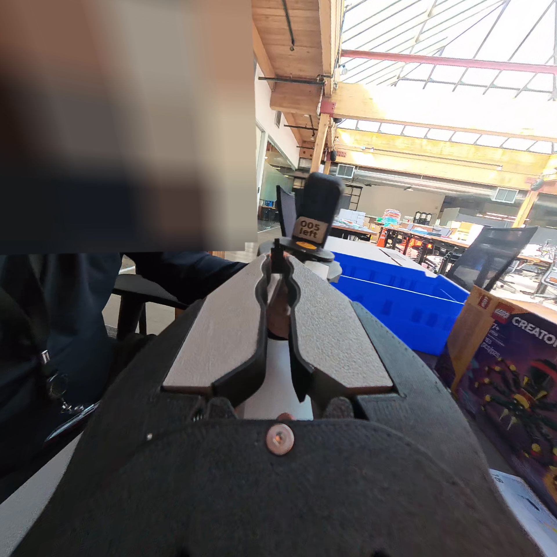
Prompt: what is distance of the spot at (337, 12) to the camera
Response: Maybe 297.7 cm.

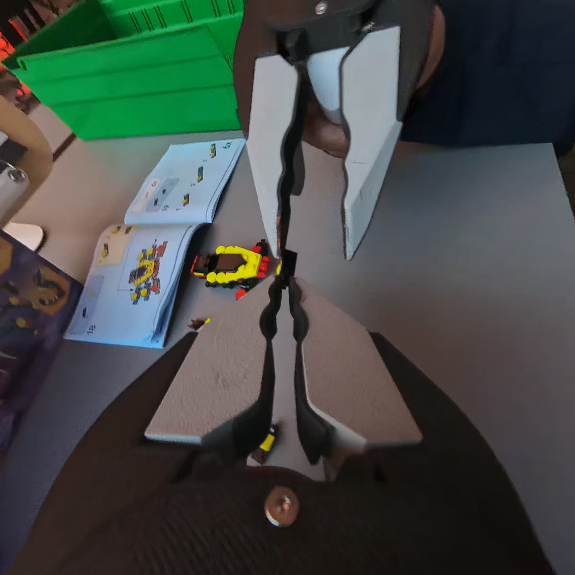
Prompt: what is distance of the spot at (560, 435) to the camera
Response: Maybe 14.1 cm.

